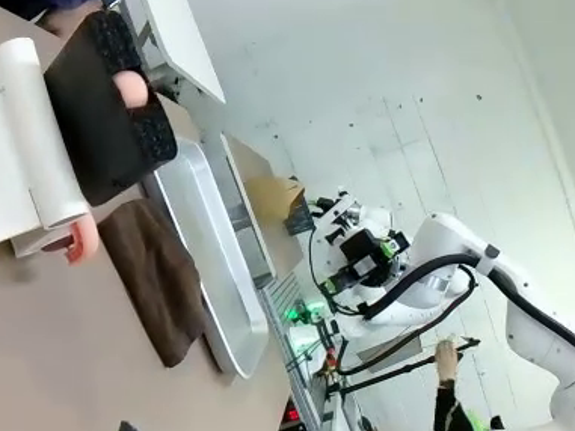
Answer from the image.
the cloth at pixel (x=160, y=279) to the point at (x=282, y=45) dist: 4.0 m
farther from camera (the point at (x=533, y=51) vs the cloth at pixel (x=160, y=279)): the point at (x=533, y=51)
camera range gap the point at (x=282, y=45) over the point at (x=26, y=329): 3.9 m
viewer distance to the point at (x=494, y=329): 4.0 m
